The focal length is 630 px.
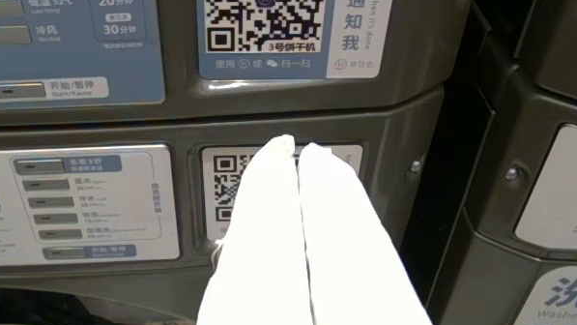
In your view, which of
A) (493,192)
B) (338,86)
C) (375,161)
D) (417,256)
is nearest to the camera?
(338,86)

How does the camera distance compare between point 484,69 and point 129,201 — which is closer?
point 129,201

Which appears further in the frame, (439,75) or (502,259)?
(502,259)

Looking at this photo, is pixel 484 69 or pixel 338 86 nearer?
pixel 338 86

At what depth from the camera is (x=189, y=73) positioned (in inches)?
13.56

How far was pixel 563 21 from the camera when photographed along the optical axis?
37.6 centimetres

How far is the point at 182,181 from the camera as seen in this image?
1.293 ft

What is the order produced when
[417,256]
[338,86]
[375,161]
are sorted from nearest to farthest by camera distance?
[338,86], [375,161], [417,256]

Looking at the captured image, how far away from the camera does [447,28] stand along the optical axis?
1.201 ft

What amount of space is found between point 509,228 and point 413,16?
202 mm

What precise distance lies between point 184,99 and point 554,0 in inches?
8.44

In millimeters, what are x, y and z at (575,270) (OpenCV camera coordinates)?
(212, 81, 486)

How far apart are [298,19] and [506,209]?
0.227 meters

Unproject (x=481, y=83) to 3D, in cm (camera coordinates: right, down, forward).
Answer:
(13.1, -5.3, 45.3)

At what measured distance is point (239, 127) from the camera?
14.61 inches

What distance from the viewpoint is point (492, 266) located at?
0.502 m

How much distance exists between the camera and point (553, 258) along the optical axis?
47.9 centimetres

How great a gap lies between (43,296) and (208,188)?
180 millimetres

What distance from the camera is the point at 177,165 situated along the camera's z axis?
385mm

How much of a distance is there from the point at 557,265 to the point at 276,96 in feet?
0.863

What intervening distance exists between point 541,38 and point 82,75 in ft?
0.866

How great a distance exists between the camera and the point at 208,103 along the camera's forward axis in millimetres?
358

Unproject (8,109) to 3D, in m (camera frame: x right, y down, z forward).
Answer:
(-0.153, -0.029, 0.341)
